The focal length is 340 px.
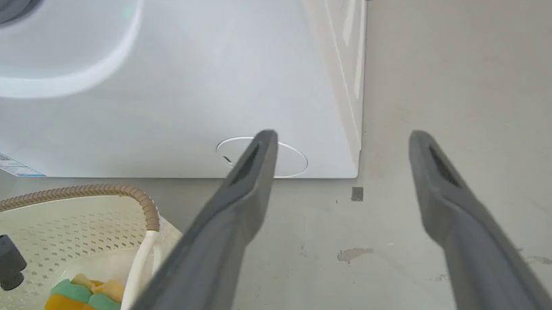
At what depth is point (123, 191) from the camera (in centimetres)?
38.6

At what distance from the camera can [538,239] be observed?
1.161 feet

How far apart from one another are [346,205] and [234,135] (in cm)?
18.3

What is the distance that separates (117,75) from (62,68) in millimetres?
82

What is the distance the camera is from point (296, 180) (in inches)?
19.75

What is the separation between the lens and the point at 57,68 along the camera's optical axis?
14.38 inches

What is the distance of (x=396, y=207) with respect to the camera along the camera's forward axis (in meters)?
0.432

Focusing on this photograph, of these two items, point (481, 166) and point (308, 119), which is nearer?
point (308, 119)

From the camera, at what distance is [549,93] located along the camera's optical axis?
1.396 ft

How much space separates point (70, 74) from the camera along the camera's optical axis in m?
0.367

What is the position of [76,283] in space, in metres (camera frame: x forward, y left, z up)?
(0.419, 0.218, -0.141)

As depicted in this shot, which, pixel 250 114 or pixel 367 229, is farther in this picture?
pixel 367 229

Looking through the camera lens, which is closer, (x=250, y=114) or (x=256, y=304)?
(x=250, y=114)

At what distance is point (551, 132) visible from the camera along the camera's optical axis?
40.1cm

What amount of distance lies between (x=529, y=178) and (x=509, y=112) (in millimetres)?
106

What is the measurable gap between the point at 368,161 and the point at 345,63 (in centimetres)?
17.7

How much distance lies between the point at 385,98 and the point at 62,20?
0.420 m

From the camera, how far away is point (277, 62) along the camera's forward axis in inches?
10.49

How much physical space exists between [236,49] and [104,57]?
0.471 feet

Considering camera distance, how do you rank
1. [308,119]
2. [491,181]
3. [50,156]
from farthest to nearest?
[50,156], [491,181], [308,119]

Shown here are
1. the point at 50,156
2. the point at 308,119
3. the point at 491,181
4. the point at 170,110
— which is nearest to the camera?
the point at 308,119

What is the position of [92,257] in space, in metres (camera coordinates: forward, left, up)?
(0.534, 0.258, -0.144)

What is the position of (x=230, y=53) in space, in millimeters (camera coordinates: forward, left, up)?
(270, 36, 81)
